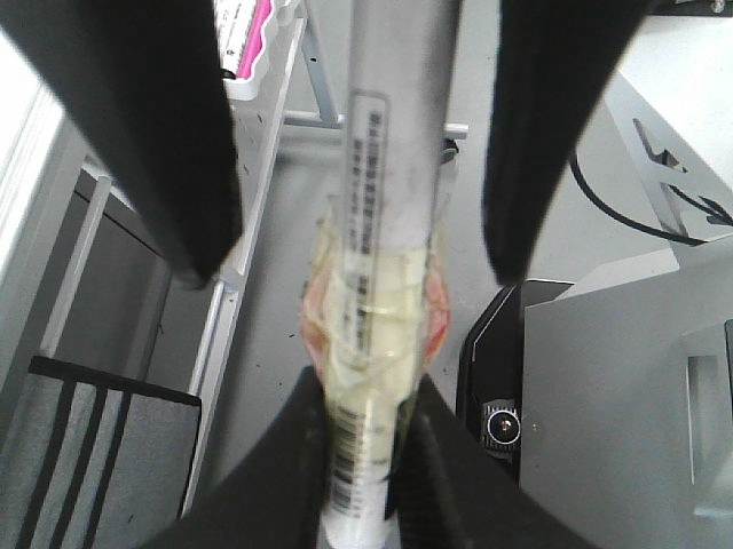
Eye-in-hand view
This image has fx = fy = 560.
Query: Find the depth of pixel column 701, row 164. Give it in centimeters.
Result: roughly 39.1 centimeters
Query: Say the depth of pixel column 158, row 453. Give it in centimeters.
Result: roughly 53.0 centimeters
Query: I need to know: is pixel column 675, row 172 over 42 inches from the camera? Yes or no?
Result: no
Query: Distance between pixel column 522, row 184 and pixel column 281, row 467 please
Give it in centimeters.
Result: roughly 5.0 centimeters
